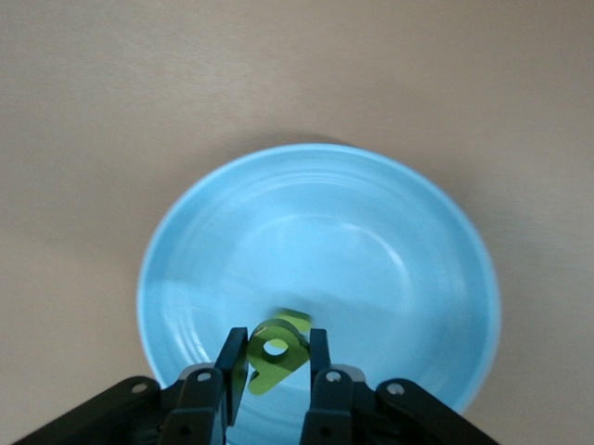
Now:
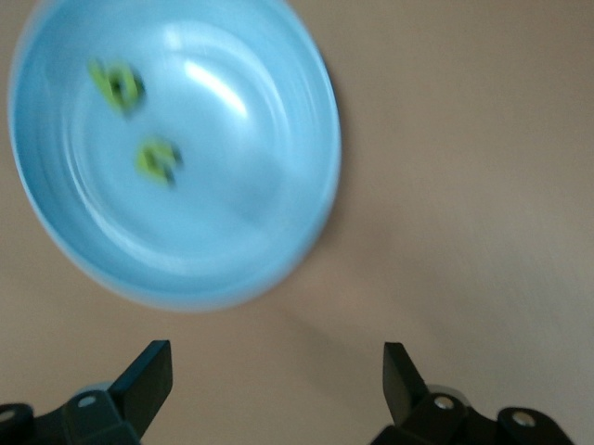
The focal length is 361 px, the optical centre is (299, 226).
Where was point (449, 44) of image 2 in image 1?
[576, 161]
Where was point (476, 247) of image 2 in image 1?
out of view
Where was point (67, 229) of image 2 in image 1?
hidden
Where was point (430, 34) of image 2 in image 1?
[554, 156]
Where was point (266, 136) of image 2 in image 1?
[403, 285]
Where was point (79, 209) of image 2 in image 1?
hidden
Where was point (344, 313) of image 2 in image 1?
[500, 428]
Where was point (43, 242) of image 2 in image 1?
hidden
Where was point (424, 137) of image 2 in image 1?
[561, 253]
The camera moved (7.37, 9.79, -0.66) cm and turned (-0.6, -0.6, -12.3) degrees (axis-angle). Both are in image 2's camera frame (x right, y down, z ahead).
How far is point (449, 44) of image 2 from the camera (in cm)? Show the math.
Match in image 1: (576, 161)
Lens distortion: small
With the camera's turn undone = (576, 161) rotated by (0.6, 0.6, 12.3) degrees = (590, 218)
Shift in y = 218 − 44 = 174 px
Pixels from centre = 218 − 226 = -8 px
Depth = (focal length × move down − pixels from centre × move ahead) / shift = (361 × 9.79 − (-8) × (-0.66)) / 174 = (3534.19 − 5.28) / 174 = 3528.91 / 174 = 20.3 cm
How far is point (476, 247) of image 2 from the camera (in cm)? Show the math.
Match in image 1: out of view, so can't triangulate
Estimated depth ≈ 22.3 cm
